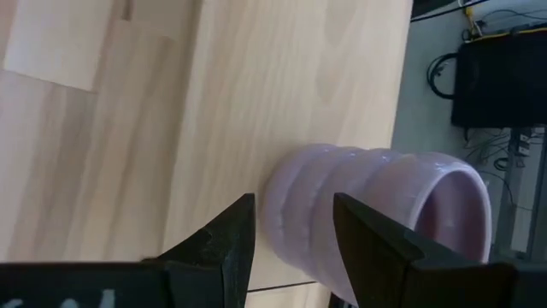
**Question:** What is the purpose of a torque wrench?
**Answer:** A torque wrench is used to tighten a fastener to a specified torque.

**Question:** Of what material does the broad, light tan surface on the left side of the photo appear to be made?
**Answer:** It appears to be made of wood.

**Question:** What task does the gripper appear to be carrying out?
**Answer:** It appears to be reaching for or grasping a ribbed, pale purple vessel.

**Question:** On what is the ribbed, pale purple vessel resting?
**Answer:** On a wooden surface.

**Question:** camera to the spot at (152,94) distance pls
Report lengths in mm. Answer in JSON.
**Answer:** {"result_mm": 193}

